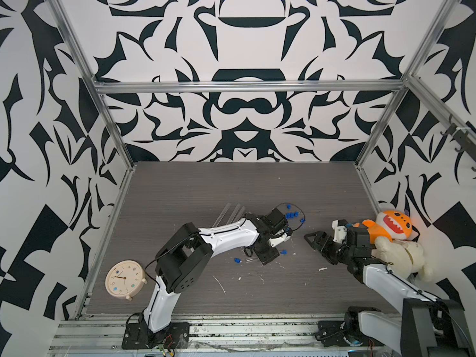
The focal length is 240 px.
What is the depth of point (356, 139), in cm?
119.4
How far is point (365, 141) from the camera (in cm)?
119.7
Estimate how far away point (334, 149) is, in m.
1.232
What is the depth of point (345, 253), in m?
0.751
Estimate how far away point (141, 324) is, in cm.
65.6
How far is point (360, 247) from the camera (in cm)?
70.1
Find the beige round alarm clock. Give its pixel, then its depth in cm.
(125, 279), 83.9 cm
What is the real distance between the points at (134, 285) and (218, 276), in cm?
28.6
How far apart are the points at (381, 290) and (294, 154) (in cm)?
80.3
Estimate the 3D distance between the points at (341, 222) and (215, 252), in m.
0.531
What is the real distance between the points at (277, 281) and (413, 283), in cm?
52.1
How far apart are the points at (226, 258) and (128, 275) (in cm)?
35.1
